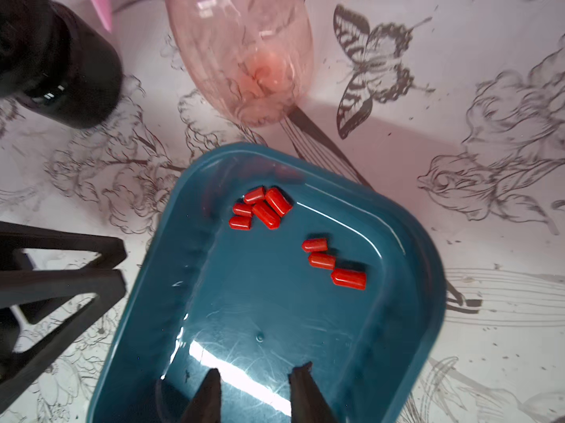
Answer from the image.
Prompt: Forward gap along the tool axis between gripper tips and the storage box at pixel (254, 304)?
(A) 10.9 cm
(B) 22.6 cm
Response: (A) 10.9 cm

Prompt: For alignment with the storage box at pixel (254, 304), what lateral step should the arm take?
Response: 0.3 cm left

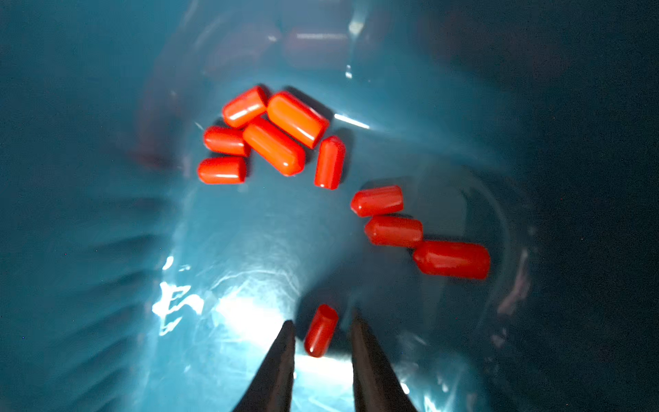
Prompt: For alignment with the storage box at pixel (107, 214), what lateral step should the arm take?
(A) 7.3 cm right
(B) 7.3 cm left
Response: (B) 7.3 cm left

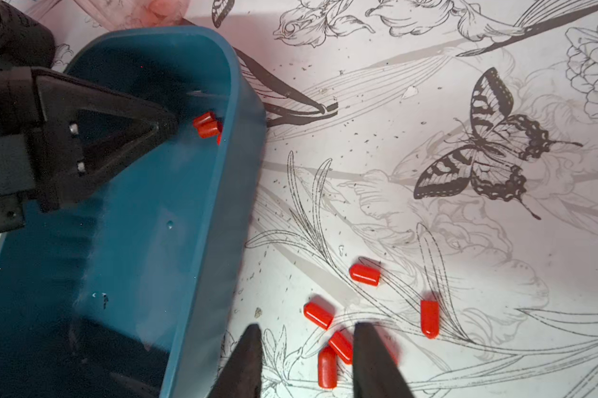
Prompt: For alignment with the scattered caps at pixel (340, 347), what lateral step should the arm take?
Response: 1.9 cm right

